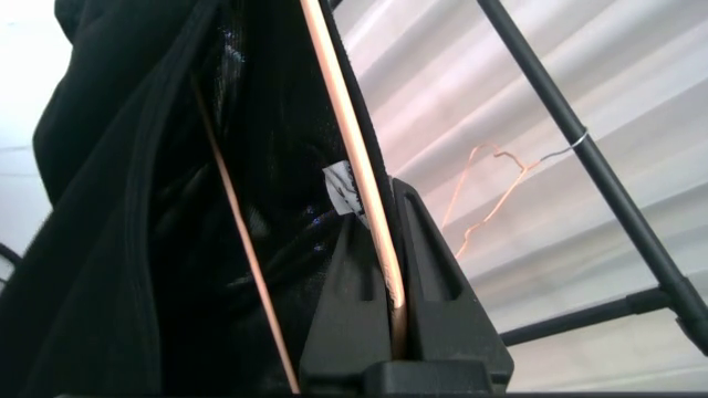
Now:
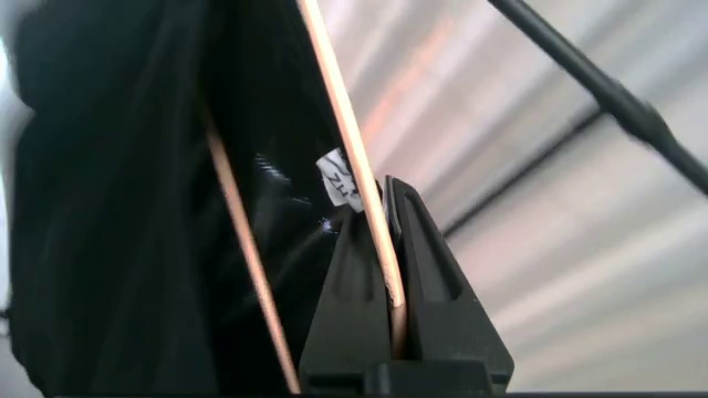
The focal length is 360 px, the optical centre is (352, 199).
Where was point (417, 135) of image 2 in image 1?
[455, 236]
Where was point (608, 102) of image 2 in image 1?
[670, 292]
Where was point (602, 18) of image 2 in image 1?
[670, 197]
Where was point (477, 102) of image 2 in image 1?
[524, 227]
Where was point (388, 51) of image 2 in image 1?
[455, 151]
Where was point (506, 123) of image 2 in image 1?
[546, 257]
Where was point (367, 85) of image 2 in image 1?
[424, 173]
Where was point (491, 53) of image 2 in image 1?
[552, 189]
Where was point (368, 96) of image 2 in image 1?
[421, 183]
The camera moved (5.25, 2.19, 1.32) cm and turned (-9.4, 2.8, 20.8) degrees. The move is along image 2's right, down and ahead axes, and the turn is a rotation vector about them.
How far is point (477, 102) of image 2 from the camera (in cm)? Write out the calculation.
In image 1: (524, 227)
Lens distortion: small
Corrected for the turn = (524, 227) rotated by (9.4, -2.8, -20.8) degrees = (494, 110)
Shift in x = 494 - 477 = 17 px
Pixels from centre = 494 - 352 = 142 px
Depth = (focal length * move right - pixels from centre * move ahead) / shift = (360 * 5.25 - 142 * 1.32) / 17 = (1890 - 187.44) / 17 = 1702.56 / 17 = 100.2 cm
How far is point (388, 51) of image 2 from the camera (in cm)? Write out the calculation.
In image 1: (455, 151)
Lens distortion: small
Corrected for the turn = (455, 151) rotated by (9.4, -2.8, -20.8) degrees = (405, 59)
Shift in x = 405 - 388 = 17 px
Pixels from centre = 405 - 352 = 53 px
Depth = (focal length * move right - pixels from centre * move ahead) / shift = (360 * 5.25 - 53 * 1.32) / 17 = (1890 - 69.96) / 17 = 1820.04 / 17 = 107.1 cm
